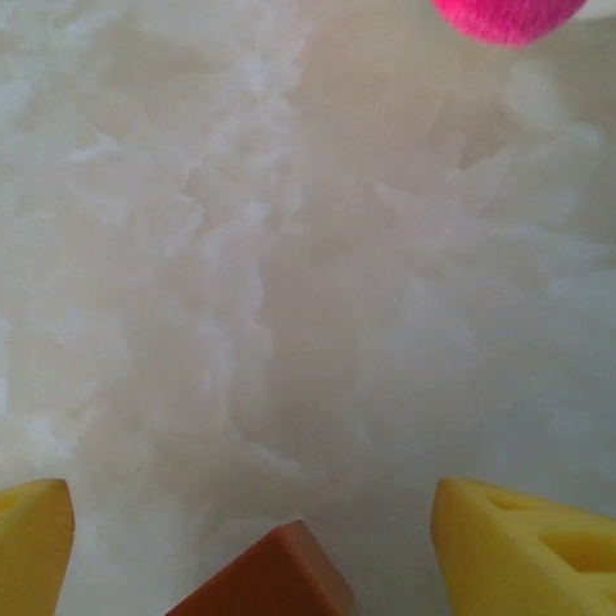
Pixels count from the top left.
pointing at the orange-brown lego at (270, 580): required horizontal and vertical move
In metres, please.
Answer: 0.003 m to the right, 0.005 m down.
Where along the depth axis is the orange-brown lego at (270, 580), counting from the camera?
(a) 0.128 m (b) 0.084 m (c) 0.056 m
Answer: b
